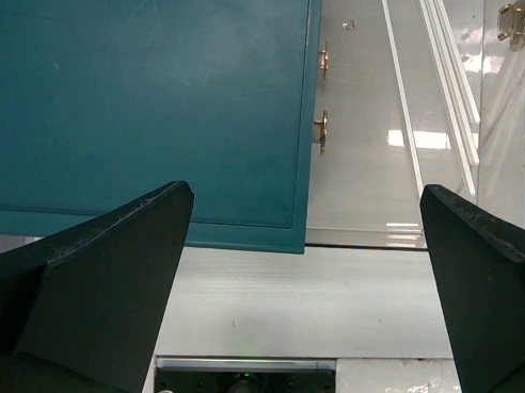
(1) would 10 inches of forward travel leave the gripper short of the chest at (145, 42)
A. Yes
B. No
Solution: B.
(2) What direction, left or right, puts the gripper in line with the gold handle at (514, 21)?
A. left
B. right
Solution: B.
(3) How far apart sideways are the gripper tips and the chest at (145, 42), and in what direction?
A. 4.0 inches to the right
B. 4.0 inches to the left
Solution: B.
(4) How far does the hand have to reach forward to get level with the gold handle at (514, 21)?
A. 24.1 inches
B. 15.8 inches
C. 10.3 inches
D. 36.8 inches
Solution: C.
